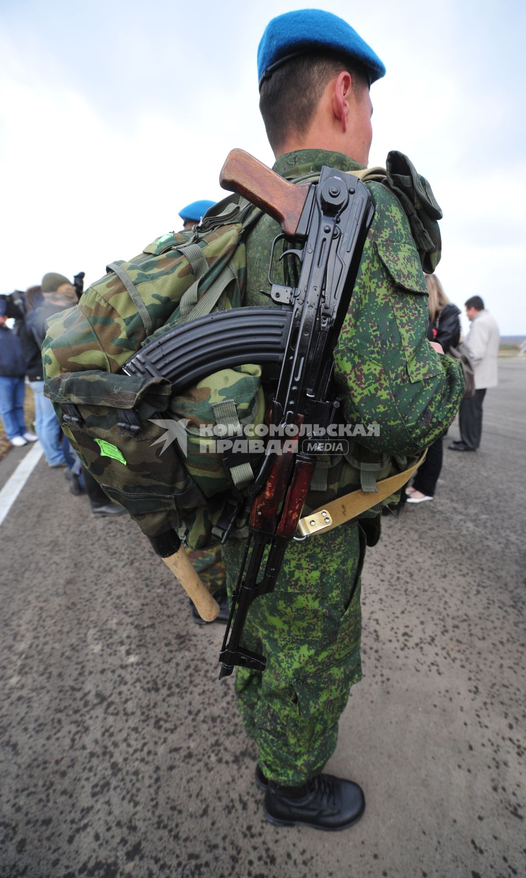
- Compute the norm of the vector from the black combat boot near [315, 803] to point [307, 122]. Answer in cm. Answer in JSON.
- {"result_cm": 134.3}
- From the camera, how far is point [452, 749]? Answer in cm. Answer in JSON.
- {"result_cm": 118.7}
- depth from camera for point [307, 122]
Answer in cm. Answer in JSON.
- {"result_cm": 89.0}
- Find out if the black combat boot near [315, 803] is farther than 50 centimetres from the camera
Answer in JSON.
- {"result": true}
